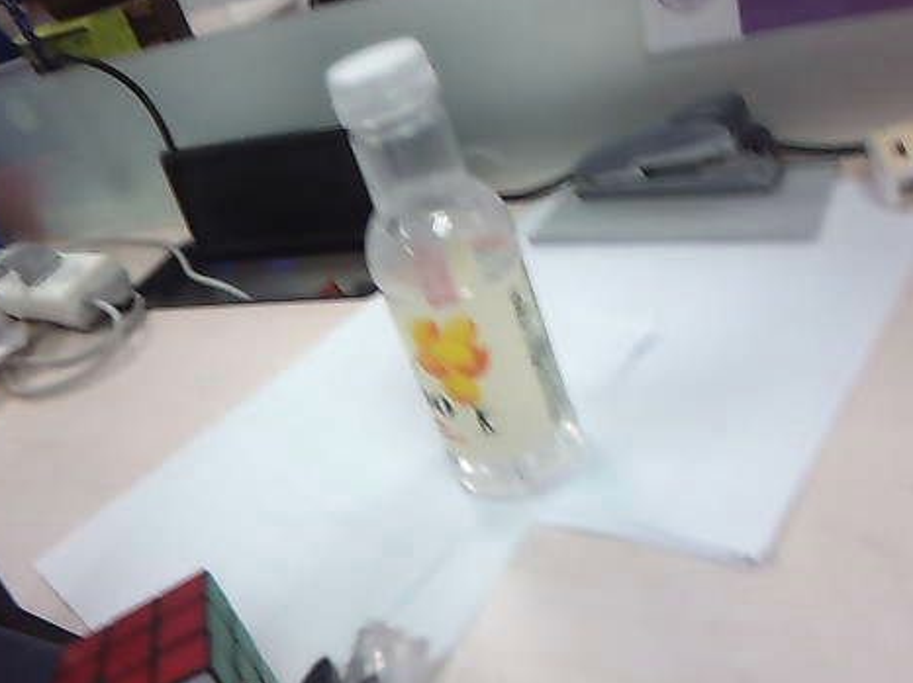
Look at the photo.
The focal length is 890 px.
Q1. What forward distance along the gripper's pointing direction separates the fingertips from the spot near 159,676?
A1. About 0.114 metres

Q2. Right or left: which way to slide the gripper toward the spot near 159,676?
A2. Left

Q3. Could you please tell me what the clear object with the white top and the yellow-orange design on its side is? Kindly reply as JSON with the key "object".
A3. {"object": "plastic bottle"}

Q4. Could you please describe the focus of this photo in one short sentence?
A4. The photo is rather blurry, with soft edges and little fine detail.

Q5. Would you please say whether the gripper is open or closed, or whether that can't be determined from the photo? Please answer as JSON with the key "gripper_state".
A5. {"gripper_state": "cannot be determined"}

